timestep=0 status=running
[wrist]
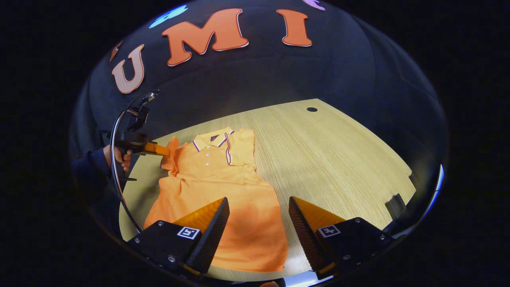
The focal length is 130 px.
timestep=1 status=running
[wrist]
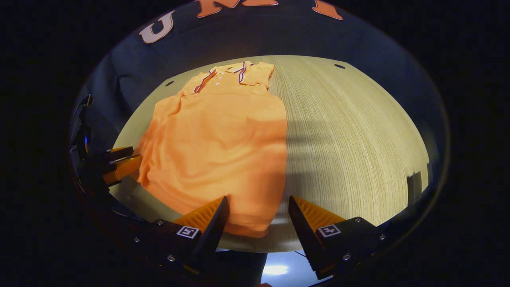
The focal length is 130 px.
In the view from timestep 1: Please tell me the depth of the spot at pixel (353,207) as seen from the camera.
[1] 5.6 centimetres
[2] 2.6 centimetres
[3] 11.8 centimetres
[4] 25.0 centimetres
[3] 11.8 centimetres
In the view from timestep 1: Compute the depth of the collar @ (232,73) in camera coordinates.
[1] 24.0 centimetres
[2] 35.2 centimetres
[2] 35.2 centimetres
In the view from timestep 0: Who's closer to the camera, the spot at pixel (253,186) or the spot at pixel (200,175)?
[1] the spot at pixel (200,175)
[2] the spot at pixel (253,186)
[2] the spot at pixel (253,186)
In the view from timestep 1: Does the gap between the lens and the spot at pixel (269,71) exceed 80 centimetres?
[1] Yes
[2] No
[2] No
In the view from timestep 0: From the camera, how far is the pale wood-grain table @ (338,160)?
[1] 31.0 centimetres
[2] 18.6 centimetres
[1] 31.0 centimetres
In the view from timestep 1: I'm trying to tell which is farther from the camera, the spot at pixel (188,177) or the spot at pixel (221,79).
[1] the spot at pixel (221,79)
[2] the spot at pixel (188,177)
[1] the spot at pixel (221,79)
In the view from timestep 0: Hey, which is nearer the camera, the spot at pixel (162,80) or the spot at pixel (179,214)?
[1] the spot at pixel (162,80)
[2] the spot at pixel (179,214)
[2] the spot at pixel (179,214)
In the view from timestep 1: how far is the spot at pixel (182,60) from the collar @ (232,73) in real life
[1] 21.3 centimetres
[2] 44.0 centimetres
[2] 44.0 centimetres
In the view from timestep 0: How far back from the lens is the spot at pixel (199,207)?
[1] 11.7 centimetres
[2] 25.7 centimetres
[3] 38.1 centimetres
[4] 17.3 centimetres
[2] 25.7 centimetres
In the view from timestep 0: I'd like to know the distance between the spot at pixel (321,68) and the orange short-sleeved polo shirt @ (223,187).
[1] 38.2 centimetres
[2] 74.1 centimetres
[2] 74.1 centimetres
